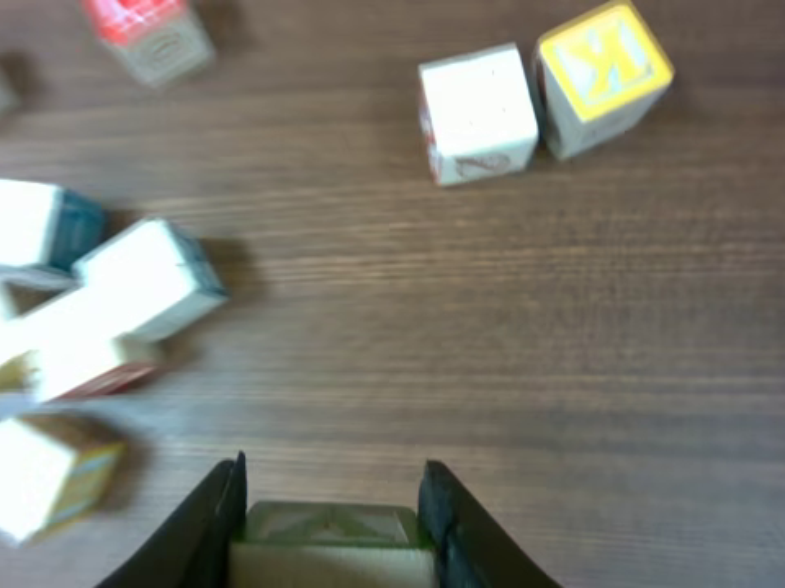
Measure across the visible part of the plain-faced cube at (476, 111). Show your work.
True span ≈ 4.2 cm
Edge pixels: (464, 56), (491, 177)
Span in the image = sqrt((491 - 464)^2 + (177 - 56)^2) = 124 px
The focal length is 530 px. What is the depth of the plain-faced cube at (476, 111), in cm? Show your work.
Distance from the camera = focal length * true span / span in the image = 530 * 4.2 / 124 = 18.0 cm
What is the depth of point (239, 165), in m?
0.212
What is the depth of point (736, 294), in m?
0.177
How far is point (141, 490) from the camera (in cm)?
19.7
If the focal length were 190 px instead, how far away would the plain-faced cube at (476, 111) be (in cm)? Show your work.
Distance from the camera = focal length * true span / span in the image = 190 * 4.2 / 124 = 6.4 cm
